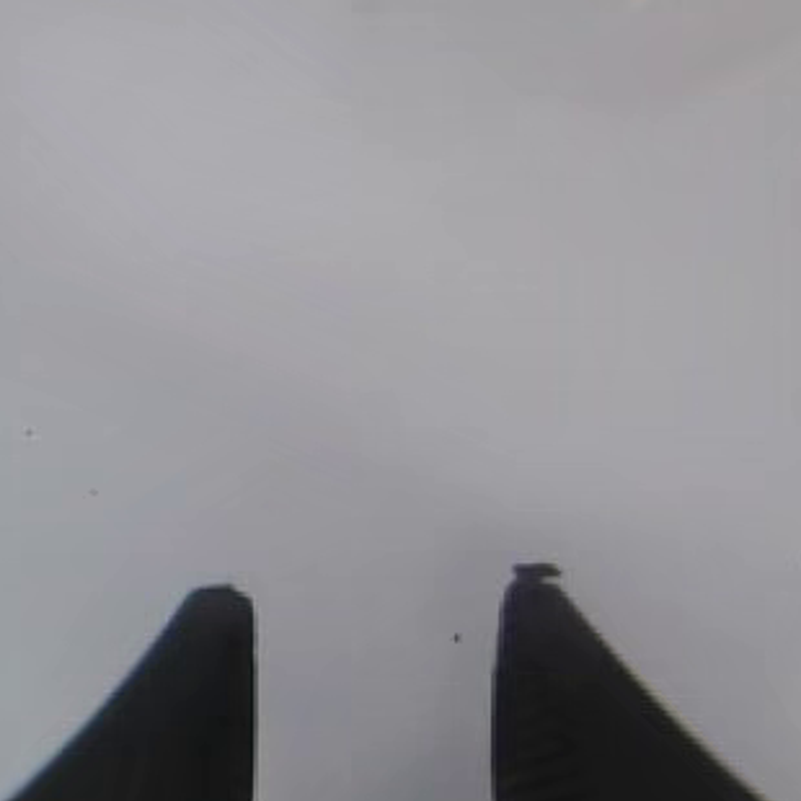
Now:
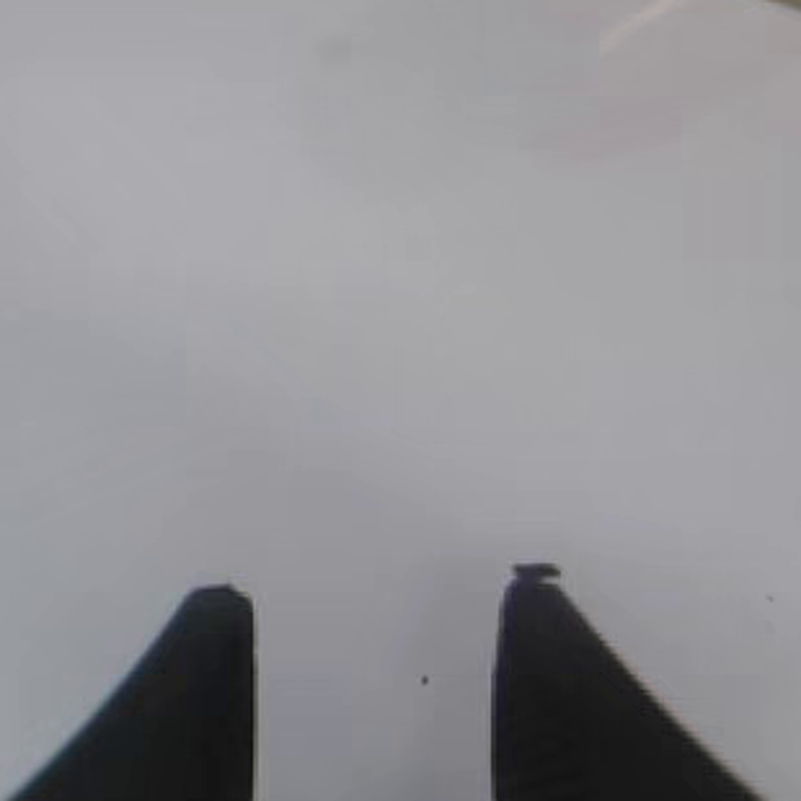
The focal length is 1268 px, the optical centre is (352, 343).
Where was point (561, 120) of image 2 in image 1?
[596, 71]
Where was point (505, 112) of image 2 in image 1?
[538, 63]
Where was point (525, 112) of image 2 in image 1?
[559, 63]
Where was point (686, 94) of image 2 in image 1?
[723, 44]
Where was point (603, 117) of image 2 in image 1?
[638, 68]
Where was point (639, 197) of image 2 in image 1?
[675, 149]
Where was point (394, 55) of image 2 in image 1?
[426, 6]
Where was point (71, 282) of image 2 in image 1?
[102, 238]
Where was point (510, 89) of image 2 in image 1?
[543, 40]
